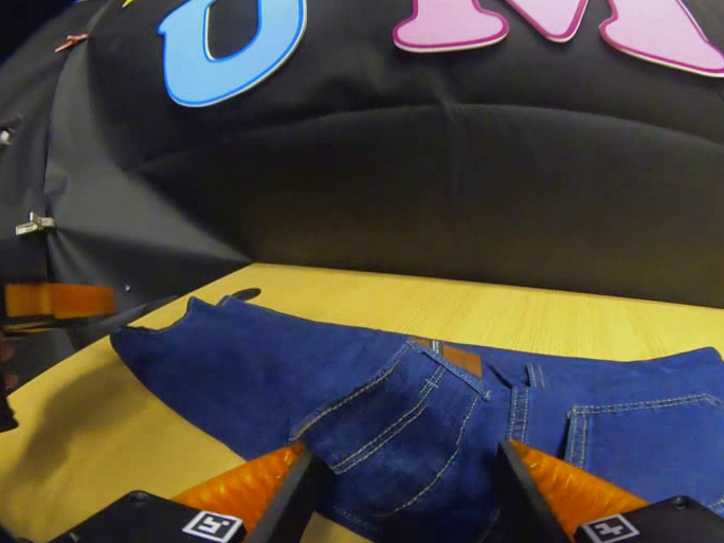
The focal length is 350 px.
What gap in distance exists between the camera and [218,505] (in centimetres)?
7.5

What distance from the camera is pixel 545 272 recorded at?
409mm

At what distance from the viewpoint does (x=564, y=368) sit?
219 mm

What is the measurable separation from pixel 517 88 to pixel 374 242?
331 mm

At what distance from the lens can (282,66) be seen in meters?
0.403

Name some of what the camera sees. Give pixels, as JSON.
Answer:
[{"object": "jeans", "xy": [380, 415]}]

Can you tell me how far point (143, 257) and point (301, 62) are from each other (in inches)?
26.66

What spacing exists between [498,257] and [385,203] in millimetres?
179

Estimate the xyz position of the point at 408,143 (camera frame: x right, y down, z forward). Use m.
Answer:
(0.053, -0.185, 0.400)

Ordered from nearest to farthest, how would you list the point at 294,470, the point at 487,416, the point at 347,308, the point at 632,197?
the point at 294,470 < the point at 487,416 < the point at 632,197 < the point at 347,308

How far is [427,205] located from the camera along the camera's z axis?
1.454 ft

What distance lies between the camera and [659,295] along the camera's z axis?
0.322 meters

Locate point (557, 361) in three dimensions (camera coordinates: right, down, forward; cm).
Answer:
(15.8, 8.1, 23.3)

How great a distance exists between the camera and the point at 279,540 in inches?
2.62

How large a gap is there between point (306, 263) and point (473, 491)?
1.829ft

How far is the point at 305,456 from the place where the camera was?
0.123 metres

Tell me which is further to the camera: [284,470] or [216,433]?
[216,433]

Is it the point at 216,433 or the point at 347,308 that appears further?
the point at 347,308
